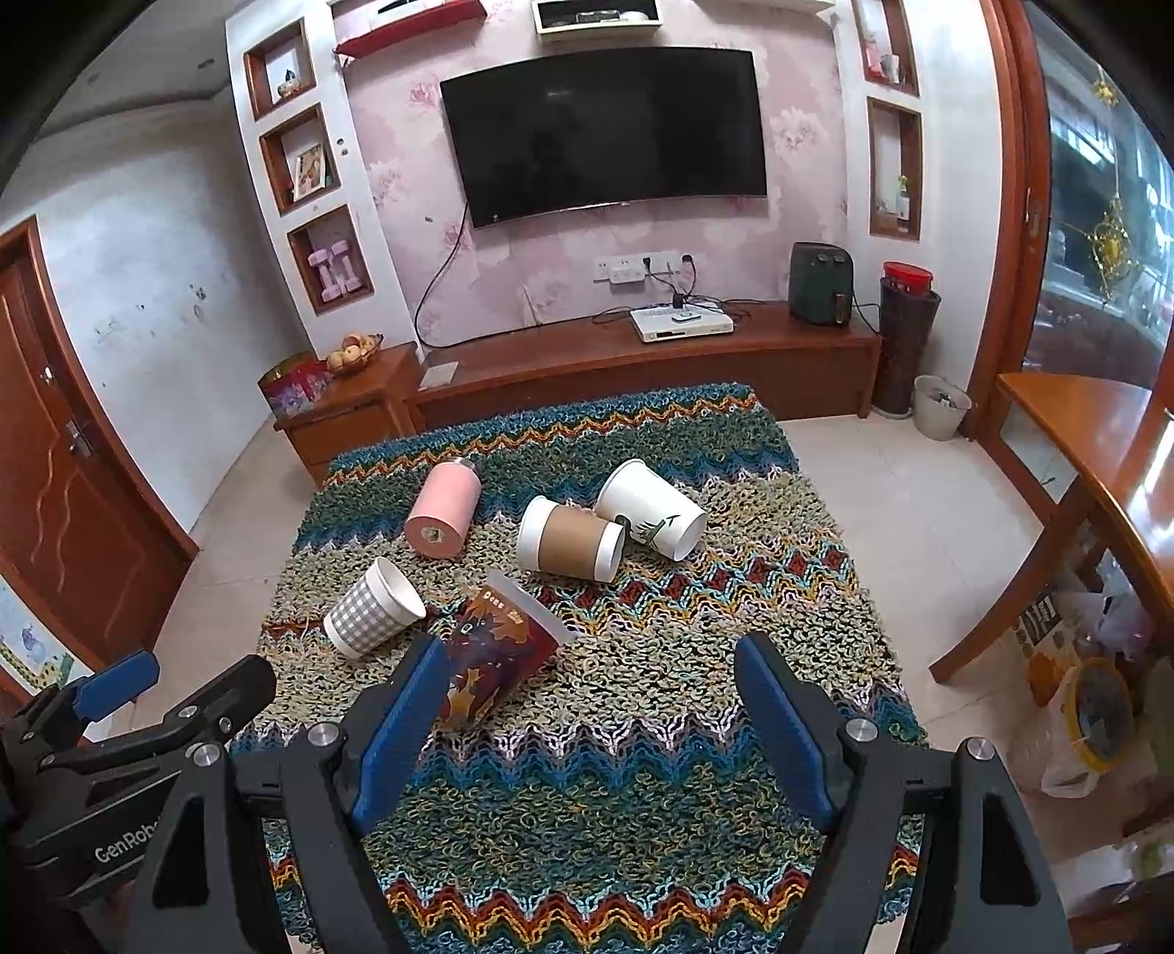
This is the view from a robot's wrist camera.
Question: Length of the straight line joining the grey checked cup at <371, 613> and the brown-sleeved cup at <573, 542>?
(A) 190 millimetres (B) 307 millimetres (C) 495 millimetres (D) 798 millimetres
Answer: A

Question: Sanity check: how long is the pink bottle really?
(A) 66 millimetres (B) 327 millimetres (C) 112 millimetres (D) 192 millimetres
Answer: C

Question: Camera-to-grey checked cup at <371, 613> range?
(A) 773 millimetres (B) 358 millimetres (C) 1135 millimetres (D) 526 millimetres
Answer: B

